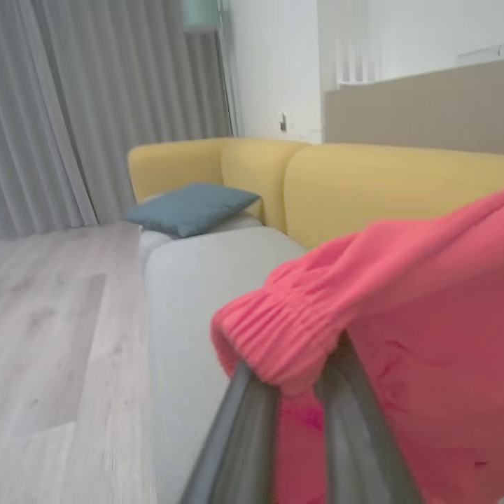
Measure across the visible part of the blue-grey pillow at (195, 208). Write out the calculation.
Real size ≈ 50.8 cm
Opposite edges: (143, 227), (247, 191)
Size in the image = √((247 - 143)² + (227 - 191)²) = 110 px
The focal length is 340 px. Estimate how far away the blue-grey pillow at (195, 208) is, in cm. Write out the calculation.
Distance = focal length · real size / size in the image = 340 · 50.8 / 110 = 157.0 cm
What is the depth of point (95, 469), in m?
0.857
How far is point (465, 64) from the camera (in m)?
1.016
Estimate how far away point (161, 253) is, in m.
1.290
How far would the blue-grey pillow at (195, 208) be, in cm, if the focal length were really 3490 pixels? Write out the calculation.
Distance = focal length · real size / size in the image = 3490 · 50.8 / 110 = 1611.7 cm
